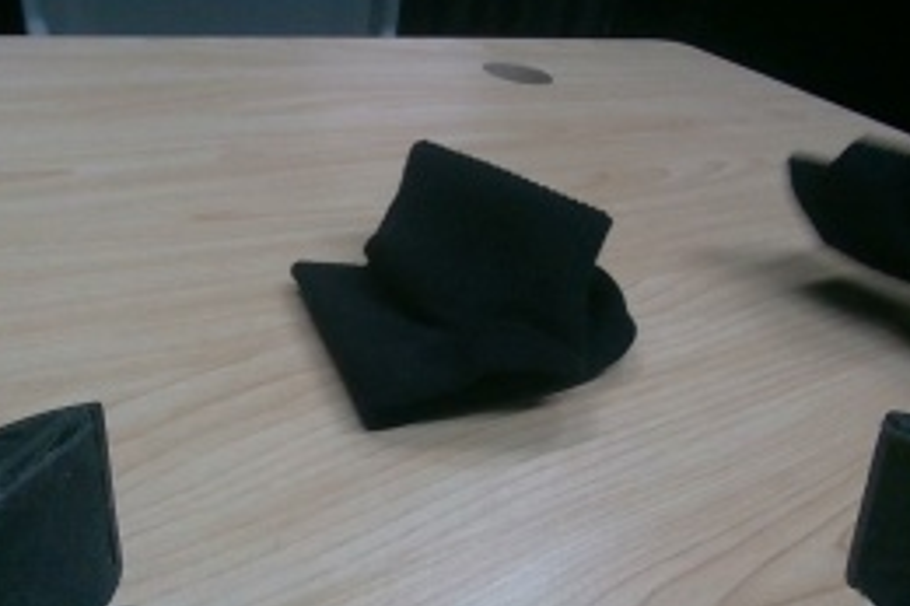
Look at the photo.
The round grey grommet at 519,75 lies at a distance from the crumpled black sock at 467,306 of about 0.36 m.
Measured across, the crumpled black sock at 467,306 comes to 0.10 m.
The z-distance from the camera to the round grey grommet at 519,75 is 0.53 m.
